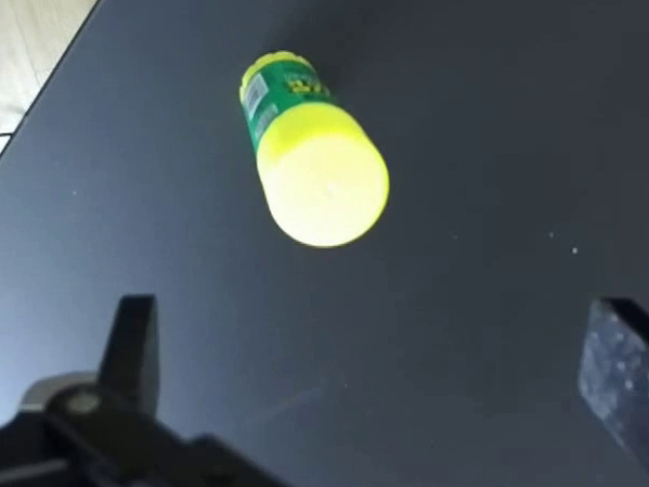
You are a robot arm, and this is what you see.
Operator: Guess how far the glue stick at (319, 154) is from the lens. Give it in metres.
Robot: It's 0.197 meters away.
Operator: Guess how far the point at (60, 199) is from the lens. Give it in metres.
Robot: It's 0.306 meters away.
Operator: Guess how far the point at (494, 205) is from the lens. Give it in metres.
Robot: It's 0.335 meters away.
